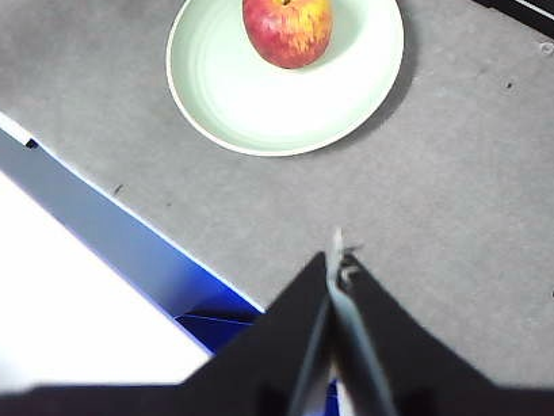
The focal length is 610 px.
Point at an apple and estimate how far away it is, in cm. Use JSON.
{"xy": [285, 6], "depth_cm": 46.7}
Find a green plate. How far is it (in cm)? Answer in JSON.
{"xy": [253, 107], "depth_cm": 51.1}
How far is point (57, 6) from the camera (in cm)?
57.9
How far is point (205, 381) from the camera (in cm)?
7.6
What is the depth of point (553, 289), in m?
0.433
